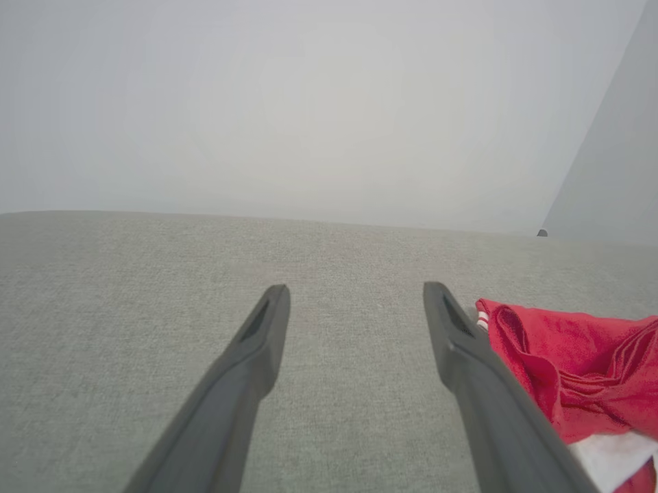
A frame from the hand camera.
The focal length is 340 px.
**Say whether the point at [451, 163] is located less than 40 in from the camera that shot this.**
Yes

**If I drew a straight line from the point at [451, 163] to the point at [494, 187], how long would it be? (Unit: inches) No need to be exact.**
5

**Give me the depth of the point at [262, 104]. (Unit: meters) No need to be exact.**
0.53

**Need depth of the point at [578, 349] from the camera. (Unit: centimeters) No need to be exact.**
20

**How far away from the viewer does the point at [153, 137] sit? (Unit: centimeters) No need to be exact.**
54

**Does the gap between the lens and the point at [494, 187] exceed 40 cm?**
Yes

